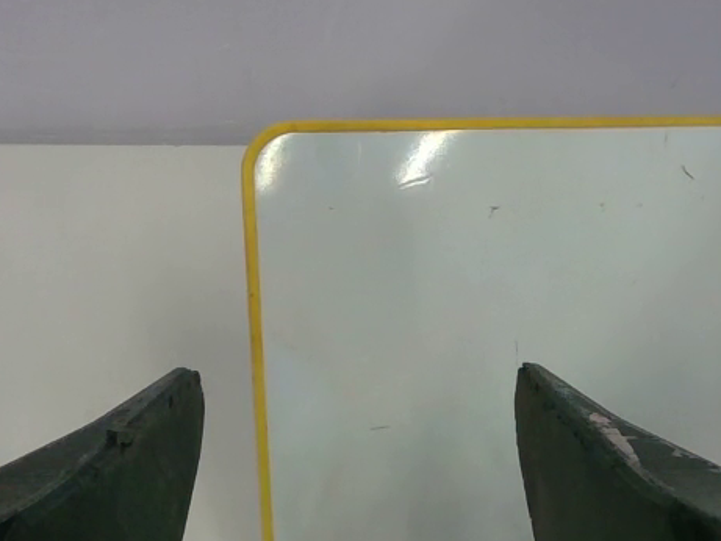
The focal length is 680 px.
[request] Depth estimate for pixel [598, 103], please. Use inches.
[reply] 30.7 in.
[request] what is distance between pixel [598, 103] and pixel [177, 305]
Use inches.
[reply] 20.8 in.
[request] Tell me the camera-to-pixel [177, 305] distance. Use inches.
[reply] 21.9 in.
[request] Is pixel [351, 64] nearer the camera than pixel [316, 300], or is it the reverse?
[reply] Pixel [316, 300].
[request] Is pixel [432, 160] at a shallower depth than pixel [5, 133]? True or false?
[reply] True.
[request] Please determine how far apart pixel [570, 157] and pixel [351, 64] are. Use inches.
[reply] 13.8 in.
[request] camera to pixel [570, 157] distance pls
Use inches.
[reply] 15.1 in.
